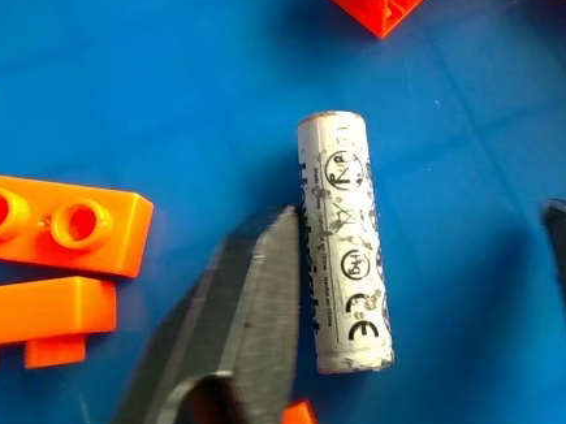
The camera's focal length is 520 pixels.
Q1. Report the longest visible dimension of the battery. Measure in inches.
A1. 1.9 inches

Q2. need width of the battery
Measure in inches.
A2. 0.5 inches

